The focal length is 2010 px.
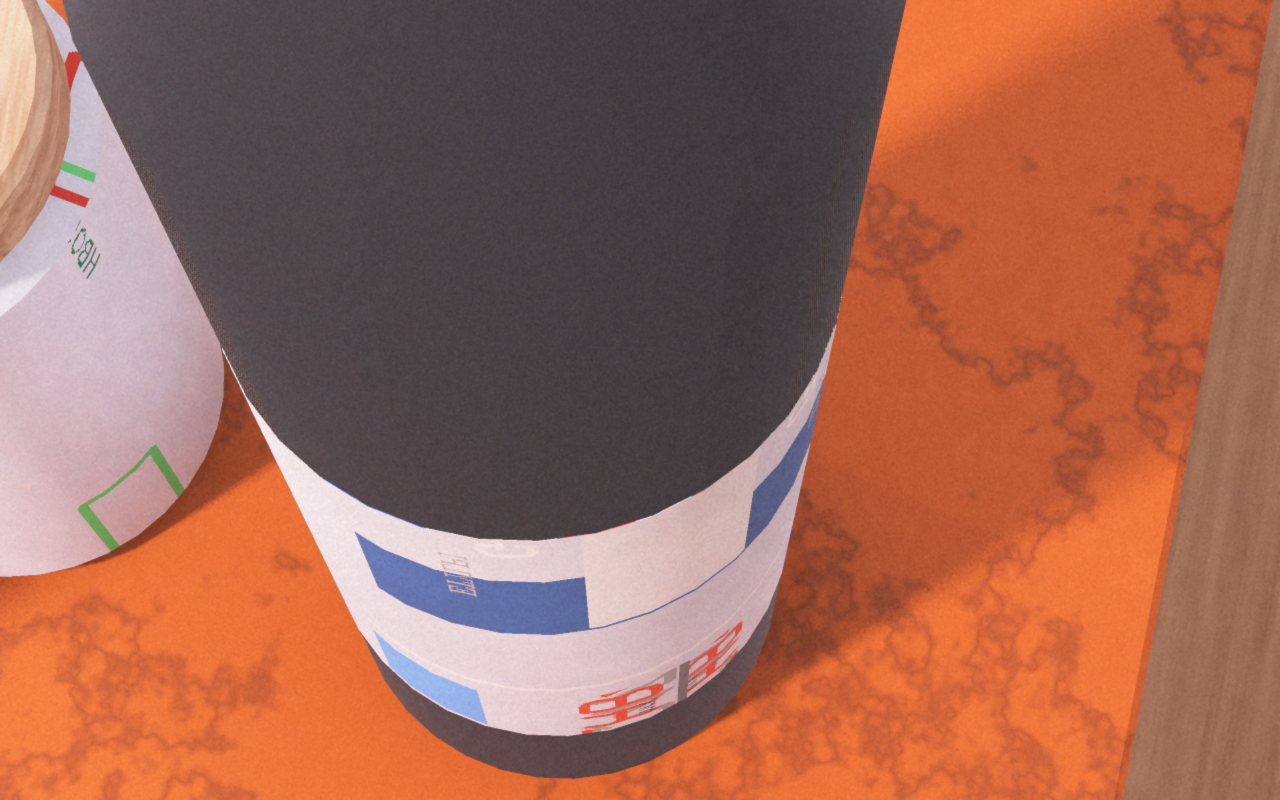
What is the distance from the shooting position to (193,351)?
401 mm

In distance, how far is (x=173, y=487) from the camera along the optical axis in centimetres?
41.6

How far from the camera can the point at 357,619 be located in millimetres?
360

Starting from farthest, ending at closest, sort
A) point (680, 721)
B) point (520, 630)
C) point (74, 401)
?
1. point (680, 721)
2. point (74, 401)
3. point (520, 630)

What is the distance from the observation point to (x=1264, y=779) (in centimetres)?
106.3

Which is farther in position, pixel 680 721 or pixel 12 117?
pixel 680 721

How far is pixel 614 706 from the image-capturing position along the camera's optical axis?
0.35m

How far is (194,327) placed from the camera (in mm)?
402

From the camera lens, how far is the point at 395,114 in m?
0.18

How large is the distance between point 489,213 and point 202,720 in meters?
0.25

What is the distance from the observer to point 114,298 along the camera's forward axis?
0.35 metres

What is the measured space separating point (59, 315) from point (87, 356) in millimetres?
18

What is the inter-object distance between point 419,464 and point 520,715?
125 millimetres

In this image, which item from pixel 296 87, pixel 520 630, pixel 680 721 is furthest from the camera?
pixel 680 721

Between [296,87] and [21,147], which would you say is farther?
[21,147]

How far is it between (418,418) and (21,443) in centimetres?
15.9

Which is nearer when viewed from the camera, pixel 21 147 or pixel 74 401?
pixel 21 147

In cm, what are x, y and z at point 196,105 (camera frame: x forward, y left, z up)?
(18.6, 4.1, 2.7)

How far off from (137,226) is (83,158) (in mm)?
28

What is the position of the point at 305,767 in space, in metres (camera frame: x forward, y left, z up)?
(0.405, 0.067, -0.074)

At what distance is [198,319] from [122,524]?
0.04m

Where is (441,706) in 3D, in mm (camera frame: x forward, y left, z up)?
(369, 36, -56)

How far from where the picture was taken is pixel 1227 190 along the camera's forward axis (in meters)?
0.45
